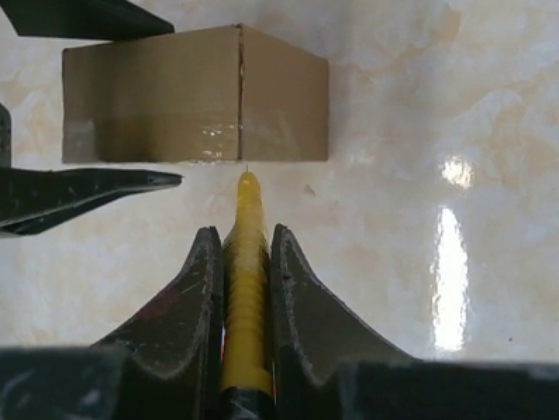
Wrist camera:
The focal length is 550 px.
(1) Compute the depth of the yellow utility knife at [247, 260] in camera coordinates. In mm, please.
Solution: 120
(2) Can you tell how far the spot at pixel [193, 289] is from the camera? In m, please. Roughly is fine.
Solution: 0.10
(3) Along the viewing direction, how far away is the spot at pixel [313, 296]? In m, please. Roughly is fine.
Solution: 0.10
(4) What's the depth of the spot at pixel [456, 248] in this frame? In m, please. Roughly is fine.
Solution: 0.30
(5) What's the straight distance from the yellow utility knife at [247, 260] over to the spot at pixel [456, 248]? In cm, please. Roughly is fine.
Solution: 21
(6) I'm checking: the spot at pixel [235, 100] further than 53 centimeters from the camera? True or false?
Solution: False.
